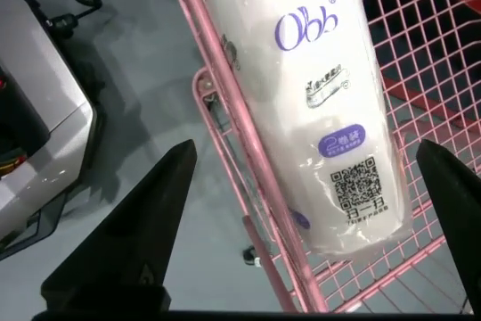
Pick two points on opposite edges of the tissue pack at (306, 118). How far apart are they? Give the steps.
True size ≈ 6.7 cm
Edges: (261, 138), (381, 88)
Size in pixels = sqrt((381 - 261)^2 + (138 - 88)^2) = 130 px
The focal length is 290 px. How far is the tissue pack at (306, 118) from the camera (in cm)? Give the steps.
Distance from the camera = focal length * true size / size in pixels = 290 * 6.7 / 130 = 14.9 cm
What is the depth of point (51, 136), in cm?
59.1
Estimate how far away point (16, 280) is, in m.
0.83
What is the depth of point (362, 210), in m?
0.17
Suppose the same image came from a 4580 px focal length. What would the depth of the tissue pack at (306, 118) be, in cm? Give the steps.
Distance from the camera = focal length * true size / size in pixels = 4580 * 6.7 / 130 = 236.0 cm
